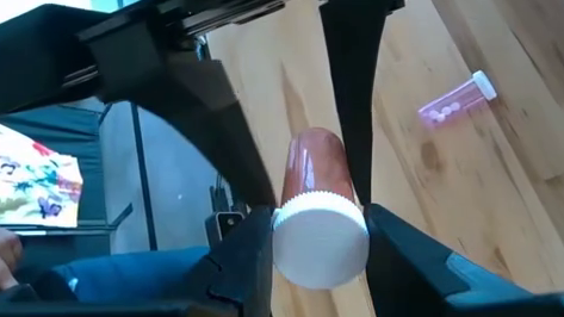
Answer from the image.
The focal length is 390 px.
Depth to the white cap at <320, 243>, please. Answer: Approximately 9.7 centimeters
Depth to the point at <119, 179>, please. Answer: Approximately 217.4 centimeters
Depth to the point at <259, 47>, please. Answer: Approximately 54.4 centimeters
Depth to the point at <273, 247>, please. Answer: Approximately 9.8 centimeters
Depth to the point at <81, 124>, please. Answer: Approximately 232.4 centimeters
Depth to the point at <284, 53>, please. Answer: Approximately 50.9 centimeters
